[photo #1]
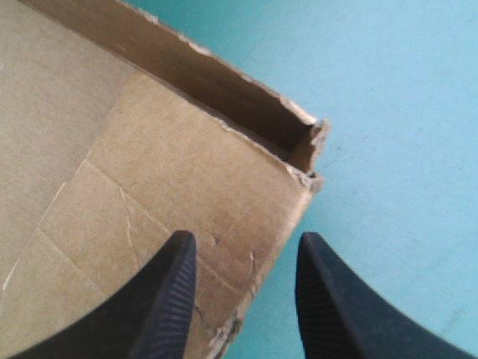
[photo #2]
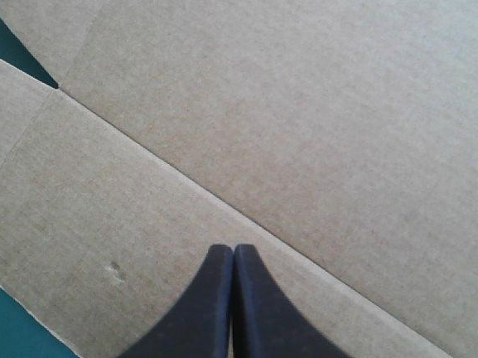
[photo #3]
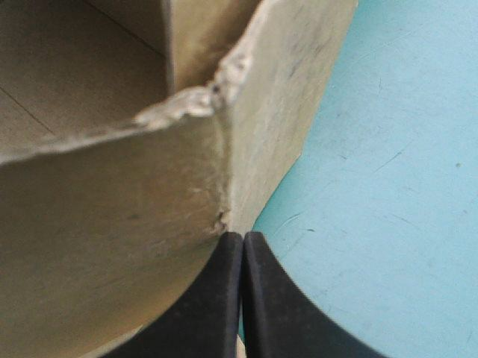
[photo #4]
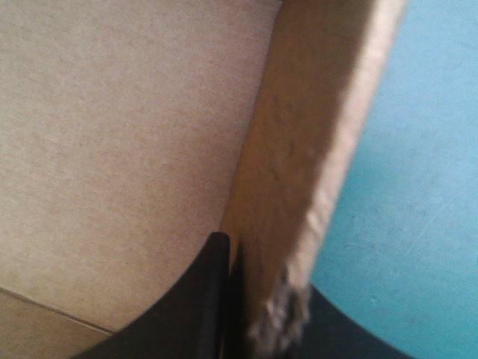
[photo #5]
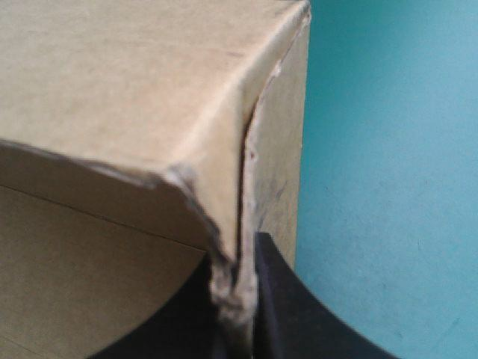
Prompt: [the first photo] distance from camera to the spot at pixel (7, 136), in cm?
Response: approximately 25.7 cm

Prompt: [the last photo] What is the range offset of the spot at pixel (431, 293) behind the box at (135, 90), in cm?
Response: approximately 17.5 cm

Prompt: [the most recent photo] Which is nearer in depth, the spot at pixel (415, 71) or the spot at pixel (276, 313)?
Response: the spot at pixel (276, 313)

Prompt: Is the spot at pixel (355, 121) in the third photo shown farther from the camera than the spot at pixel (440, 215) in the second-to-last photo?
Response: yes

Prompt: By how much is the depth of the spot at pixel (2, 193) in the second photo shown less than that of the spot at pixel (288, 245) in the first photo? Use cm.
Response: 3.4 cm

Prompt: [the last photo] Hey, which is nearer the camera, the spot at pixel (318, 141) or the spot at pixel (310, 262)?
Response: the spot at pixel (310, 262)

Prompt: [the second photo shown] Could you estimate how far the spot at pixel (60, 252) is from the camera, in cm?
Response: approximately 21.0 cm

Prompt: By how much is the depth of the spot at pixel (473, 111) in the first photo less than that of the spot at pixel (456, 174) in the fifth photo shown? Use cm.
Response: 6.6 cm

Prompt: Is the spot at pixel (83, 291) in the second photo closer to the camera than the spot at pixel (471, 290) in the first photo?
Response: yes

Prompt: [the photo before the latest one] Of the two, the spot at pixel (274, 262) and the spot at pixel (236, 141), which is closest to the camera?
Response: the spot at pixel (274, 262)

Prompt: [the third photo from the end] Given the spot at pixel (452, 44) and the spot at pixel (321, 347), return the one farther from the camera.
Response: the spot at pixel (452, 44)

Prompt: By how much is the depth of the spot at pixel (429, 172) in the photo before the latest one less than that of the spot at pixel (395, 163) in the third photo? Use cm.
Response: 10.4 cm

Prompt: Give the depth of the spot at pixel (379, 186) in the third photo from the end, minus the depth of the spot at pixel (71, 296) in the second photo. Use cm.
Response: 4.3 cm

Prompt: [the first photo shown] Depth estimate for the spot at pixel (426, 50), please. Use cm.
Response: approximately 23.6 cm

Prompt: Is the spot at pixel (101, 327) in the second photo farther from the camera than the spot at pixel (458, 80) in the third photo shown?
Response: no

